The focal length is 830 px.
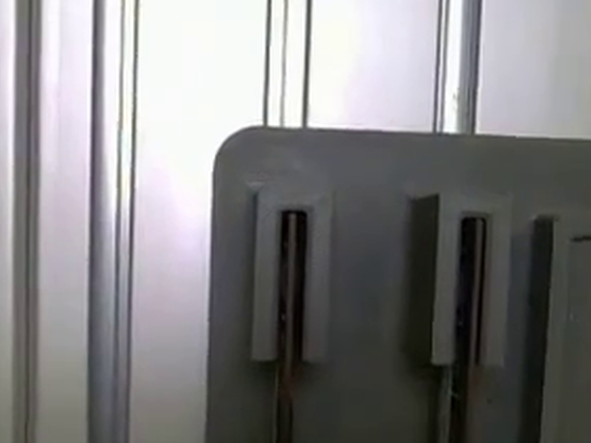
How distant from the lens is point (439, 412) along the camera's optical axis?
18.3 cm

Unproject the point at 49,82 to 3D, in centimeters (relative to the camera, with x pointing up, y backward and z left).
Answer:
(3.1, -18.7, 5.5)

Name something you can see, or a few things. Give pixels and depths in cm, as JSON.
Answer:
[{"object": "ram", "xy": [282, 364], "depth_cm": 17.6}]

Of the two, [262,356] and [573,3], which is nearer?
[262,356]

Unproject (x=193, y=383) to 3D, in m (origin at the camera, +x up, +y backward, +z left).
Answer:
(-0.037, -0.186, 0.024)

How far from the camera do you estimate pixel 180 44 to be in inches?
7.49

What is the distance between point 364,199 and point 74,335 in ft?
0.238

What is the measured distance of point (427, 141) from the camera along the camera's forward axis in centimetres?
18.7

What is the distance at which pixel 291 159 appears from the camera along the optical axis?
0.183 meters

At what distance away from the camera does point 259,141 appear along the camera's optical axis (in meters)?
0.184

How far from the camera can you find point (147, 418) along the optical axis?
186 millimetres

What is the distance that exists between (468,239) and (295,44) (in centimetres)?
5.9

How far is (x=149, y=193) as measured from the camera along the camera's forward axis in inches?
7.40

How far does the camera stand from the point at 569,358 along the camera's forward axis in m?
0.179

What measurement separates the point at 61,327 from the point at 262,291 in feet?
0.164

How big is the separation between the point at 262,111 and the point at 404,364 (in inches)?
2.55

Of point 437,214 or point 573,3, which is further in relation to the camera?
point 573,3
